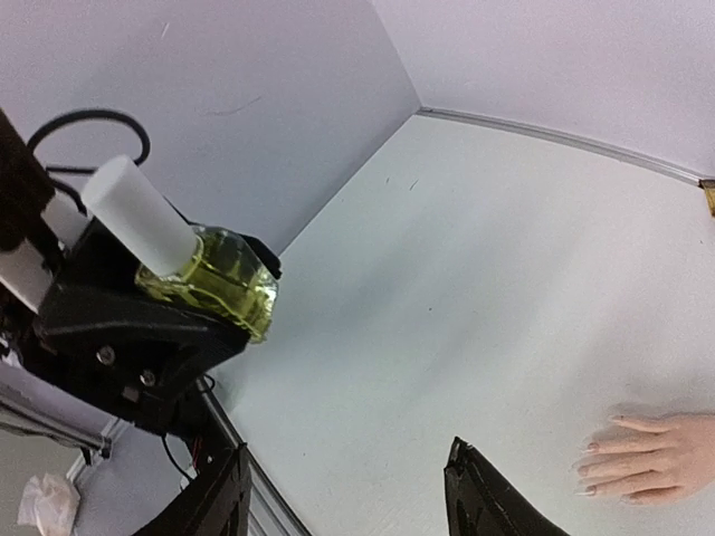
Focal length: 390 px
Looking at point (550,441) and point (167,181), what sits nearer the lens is point (550,441).
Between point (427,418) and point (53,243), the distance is 42 centimetres.
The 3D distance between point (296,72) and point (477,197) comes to 39 centimetres.
